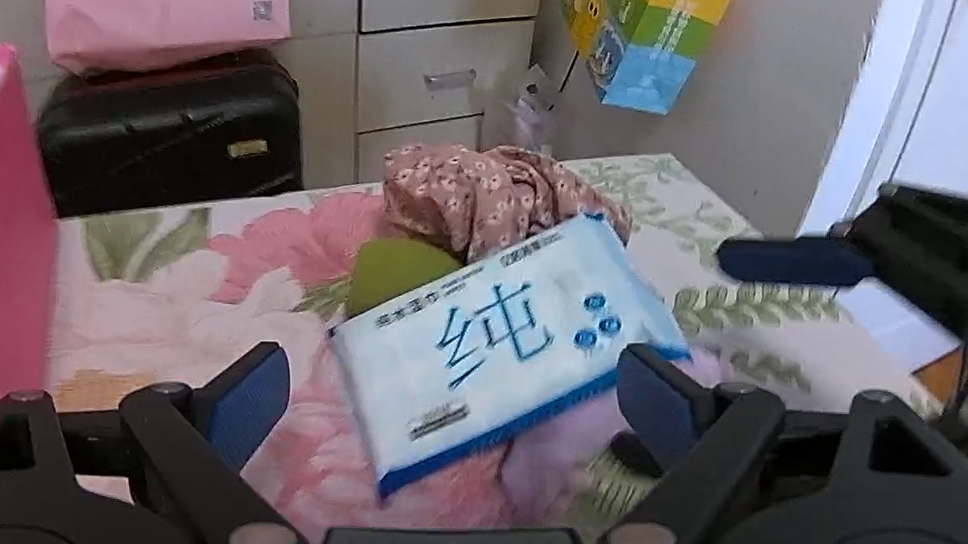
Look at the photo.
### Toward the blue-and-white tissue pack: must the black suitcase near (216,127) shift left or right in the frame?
Right

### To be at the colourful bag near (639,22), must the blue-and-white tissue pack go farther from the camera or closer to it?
Farther

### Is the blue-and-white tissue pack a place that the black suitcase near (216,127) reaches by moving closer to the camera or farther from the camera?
Closer

